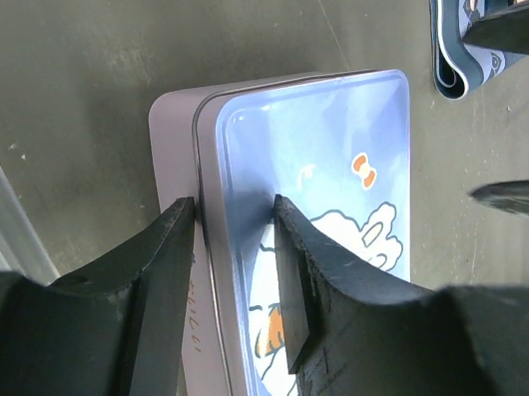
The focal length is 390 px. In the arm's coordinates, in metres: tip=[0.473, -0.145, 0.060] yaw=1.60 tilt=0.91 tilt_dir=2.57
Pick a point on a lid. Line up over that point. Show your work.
Lid: pixel (322, 144)
Where the gripper would land: (232, 207)
Offset right in the image ≈ 0.039 m
Offset up in the image ≈ 0.022 m
Image right, in the arm's axes = (cos(yaw), sin(yaw)) = (cos(1.60), sin(1.60)) = (-0.029, 1.000)
Image up, in the arm's axes = (-sin(yaw), cos(yaw)) = (-1.000, -0.029)
Move = offset right × image right + offset up × image up = 0.039 × (-0.029, 1.000) + 0.022 × (-1.000, -0.029) = (-0.023, 0.038) m
Target = tip + move = (0.473, -0.145) + (-0.023, 0.038) = (0.450, -0.107) m
Length of the move = √((-0.023)² + 0.038²) = 0.044 m
Lined up to begin with (within 0.02 m)? 0.044 ≥ 0.02, so no
